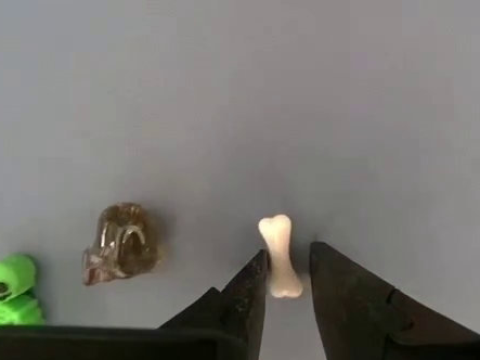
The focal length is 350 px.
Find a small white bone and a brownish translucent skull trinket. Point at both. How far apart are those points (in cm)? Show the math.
Small white bone: pixel (280, 253), depth ≈ 10.5 cm
Brownish translucent skull trinket: pixel (120, 243), depth ≈ 9.7 cm
Gap in the image plane ≈ 4.5 cm
Depth gap = 10.5 − 9.7 = 0.8 cm
Total distance = √(gap in the image plane² + depth gap²) = √(4.5² + 0.8²) = 4.6 cm
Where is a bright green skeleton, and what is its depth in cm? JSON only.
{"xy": [4, 293], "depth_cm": 10.0}
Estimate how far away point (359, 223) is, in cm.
10.9
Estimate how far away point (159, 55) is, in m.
0.099
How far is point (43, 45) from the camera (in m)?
0.098
